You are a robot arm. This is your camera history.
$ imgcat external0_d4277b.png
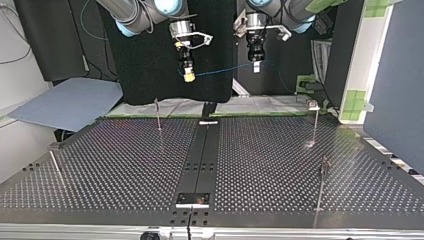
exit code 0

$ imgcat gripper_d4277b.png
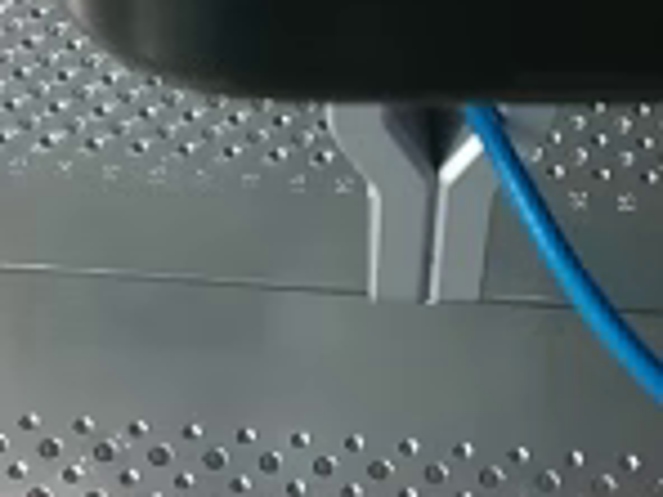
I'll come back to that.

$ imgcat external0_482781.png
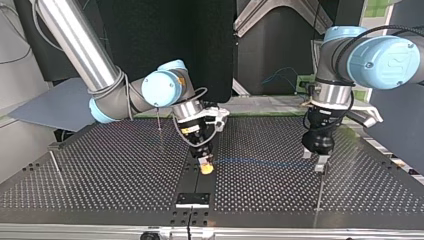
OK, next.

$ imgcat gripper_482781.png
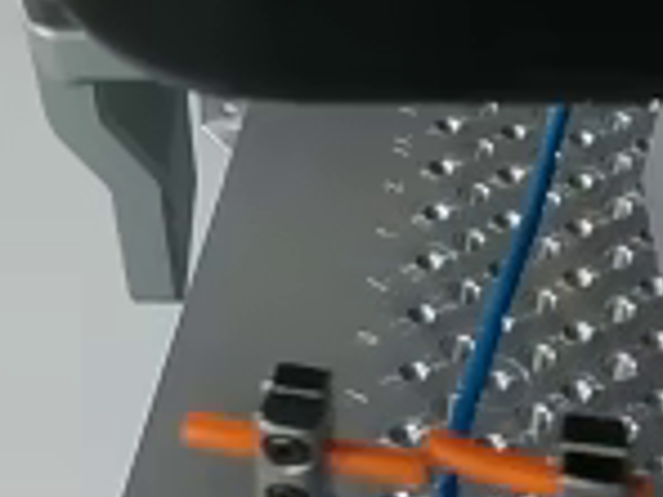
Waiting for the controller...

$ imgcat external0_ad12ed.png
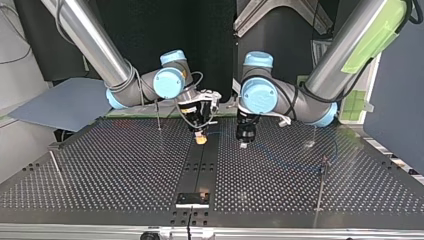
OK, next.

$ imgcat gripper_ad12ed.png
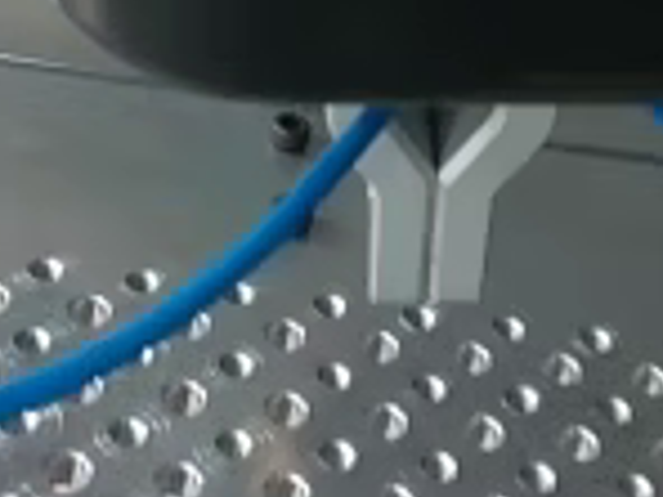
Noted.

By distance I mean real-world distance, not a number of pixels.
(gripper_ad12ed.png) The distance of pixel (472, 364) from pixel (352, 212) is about 0.048 m.
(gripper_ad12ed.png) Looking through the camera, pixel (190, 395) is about 0.266 m away.
